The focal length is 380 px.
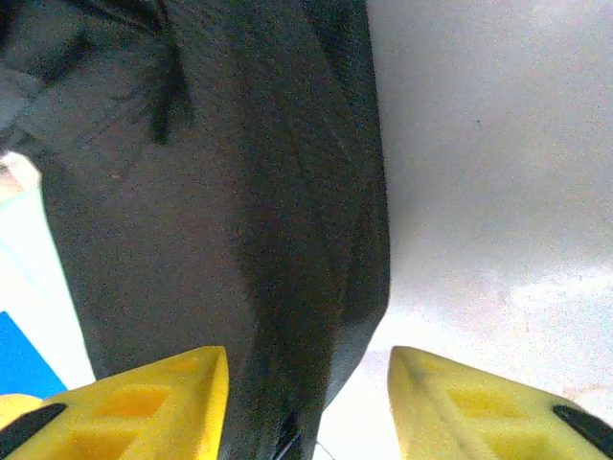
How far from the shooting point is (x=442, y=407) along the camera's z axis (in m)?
0.064

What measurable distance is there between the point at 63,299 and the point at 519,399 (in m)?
0.511

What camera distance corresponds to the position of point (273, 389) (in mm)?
135

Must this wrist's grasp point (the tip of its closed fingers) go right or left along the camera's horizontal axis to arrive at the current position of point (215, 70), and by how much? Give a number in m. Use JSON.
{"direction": "left", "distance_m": 0.024}

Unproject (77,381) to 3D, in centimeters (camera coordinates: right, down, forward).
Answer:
(-39.5, 26.8, 64.9)

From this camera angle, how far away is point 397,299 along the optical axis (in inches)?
5.56

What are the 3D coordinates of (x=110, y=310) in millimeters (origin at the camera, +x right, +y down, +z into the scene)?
(-115, 49, 222)

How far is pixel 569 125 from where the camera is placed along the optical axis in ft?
0.251

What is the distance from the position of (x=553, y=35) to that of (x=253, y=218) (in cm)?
8.6

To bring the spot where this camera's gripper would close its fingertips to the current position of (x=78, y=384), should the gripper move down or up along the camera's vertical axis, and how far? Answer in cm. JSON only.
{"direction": "down", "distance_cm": 23.8}

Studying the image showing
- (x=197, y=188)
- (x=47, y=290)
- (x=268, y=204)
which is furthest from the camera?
(x=47, y=290)

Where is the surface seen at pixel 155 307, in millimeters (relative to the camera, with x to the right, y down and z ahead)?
(-78, 41, 196)

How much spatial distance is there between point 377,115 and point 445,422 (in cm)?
7.3

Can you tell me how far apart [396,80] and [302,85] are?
0.080 ft

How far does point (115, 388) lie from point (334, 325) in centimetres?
6.7

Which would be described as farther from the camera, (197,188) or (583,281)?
(197,188)

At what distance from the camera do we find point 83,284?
0.226 metres

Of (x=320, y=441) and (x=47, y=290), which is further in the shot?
(x=47, y=290)

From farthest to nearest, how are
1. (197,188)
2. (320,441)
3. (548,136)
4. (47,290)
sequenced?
(47,290), (320,441), (197,188), (548,136)

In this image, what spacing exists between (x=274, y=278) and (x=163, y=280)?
0.281 ft

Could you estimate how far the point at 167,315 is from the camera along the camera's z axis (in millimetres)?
192

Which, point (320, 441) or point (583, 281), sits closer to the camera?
point (583, 281)

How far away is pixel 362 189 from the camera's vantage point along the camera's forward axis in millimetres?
103

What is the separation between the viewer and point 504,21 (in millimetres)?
75

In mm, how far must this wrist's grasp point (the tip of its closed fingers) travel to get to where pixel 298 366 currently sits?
38

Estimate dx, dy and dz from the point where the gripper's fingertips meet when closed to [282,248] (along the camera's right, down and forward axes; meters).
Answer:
(-0.008, -0.028, 0.022)

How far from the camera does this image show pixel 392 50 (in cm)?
9.3
